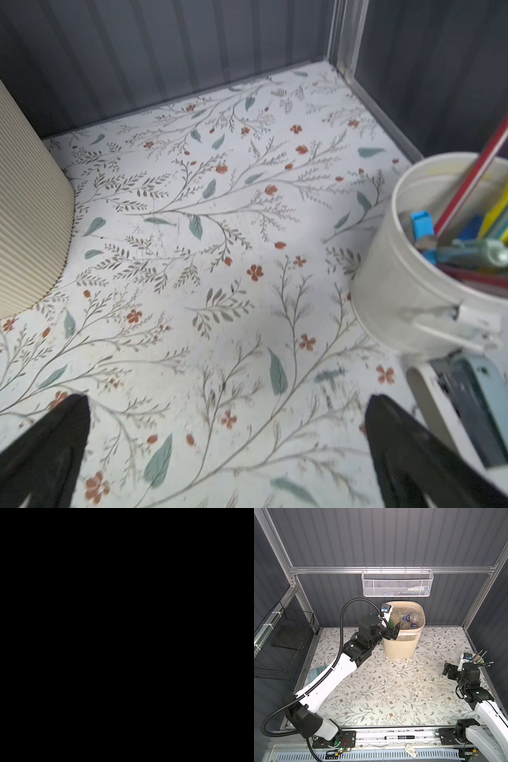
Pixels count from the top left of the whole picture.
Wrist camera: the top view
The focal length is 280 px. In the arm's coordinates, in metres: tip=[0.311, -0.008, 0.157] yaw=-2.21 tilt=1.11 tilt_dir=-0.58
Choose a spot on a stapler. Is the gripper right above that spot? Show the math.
Stapler: at (482, 404)
Going straight down, the gripper lands at: (248, 445)
Error right in the picture ≈ 0.157 m
Error up in the picture ≈ 0.017 m
Picture right, in the arm's axes = (cos(yaw), sin(yaw)) = (cos(-2.21), sin(-2.21)) = (-0.597, -0.803)
Picture up, in the arm's axes = (-sin(yaw), cos(yaw)) = (0.803, -0.597)
Move = error right × picture right + error up × picture up = 0.157 × (-0.597, -0.803) + 0.017 × (0.803, -0.597) = (-0.080, -0.136) m
Goal = tip + move = (0.311, -0.008) + (-0.080, -0.136) = (0.231, -0.144) m
Distance to move = √((-0.080)² + (-0.136)²) = 0.158 m
Lined up (within 0.02 m)? 0.158 ≥ 0.02, so no
